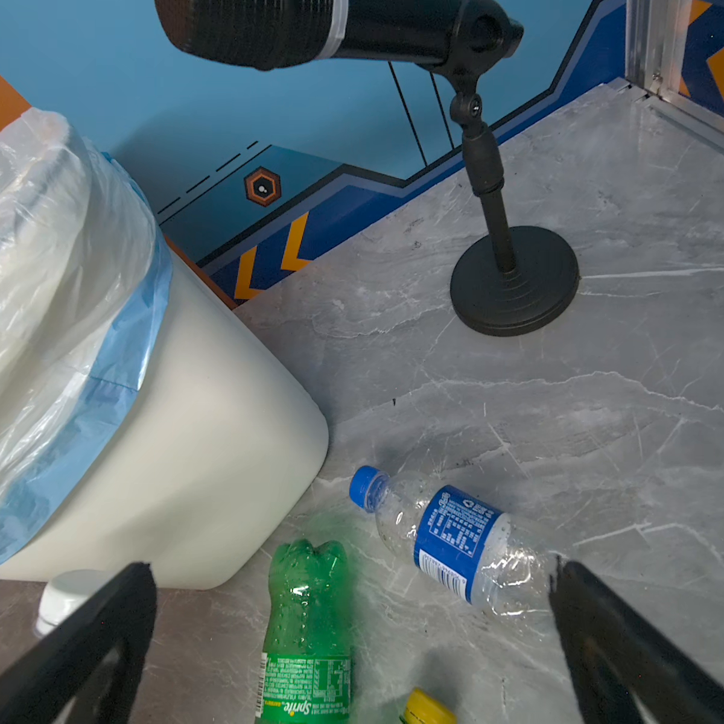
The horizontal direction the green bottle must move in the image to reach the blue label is right.
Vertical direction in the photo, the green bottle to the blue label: up.
